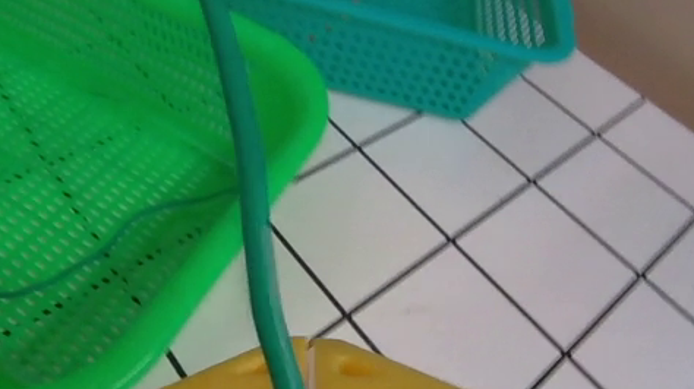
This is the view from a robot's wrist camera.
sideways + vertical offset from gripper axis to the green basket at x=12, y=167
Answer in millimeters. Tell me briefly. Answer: Move the gripper 194 mm left and 104 mm down.
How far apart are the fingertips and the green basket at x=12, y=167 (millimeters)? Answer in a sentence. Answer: The gap from the gripper tips to the green basket at x=12, y=167 is around 347 mm.
